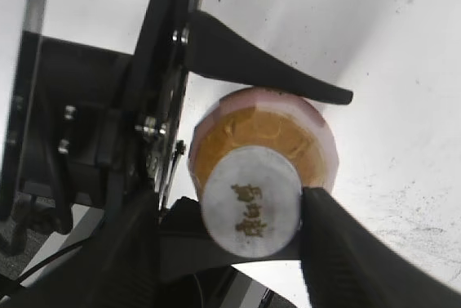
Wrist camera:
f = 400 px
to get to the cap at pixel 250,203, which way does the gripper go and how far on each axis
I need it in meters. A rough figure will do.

0.01 m right / 0.01 m up / 0.01 m back

